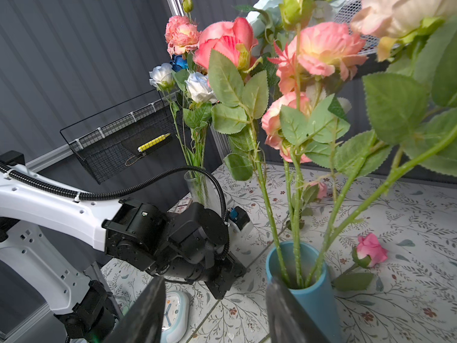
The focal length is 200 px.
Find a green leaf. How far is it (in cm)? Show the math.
Location: (395, 94)
Endpoints: (393, 73), (402, 140)
Apparent size = sqrt((402 - 393)^2 + (140 - 73)^2) = 68 px
True size: about 4.2 cm
Depth = focal length * true size / apparent size = 200 * 4.2 / 68 = 12.4 cm
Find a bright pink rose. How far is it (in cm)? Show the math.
Location: (369, 247)
Endpoints: (358, 258), (379, 243)
Apparent size = sqrt((379 - 358)^2 + (258 - 243)^2) = 26 px
True size: about 4.8 cm
Depth = focal length * true size / apparent size = 200 * 4.8 / 26 = 36.9 cm
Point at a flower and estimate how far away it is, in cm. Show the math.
Location: (200, 90)
Endpoints: (192, 73), (205, 102)
Apparent size = sqrt((205 - 192)^2 + (102 - 73)^2) = 32 px
True size: about 6.6 cm
Depth = focal length * true size / apparent size = 200 * 6.6 / 32 = 41.2 cm
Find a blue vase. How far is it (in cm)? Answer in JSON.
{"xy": [315, 297], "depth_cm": 22.5}
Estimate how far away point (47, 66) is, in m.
0.599
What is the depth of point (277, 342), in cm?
8.5
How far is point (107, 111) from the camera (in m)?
0.713
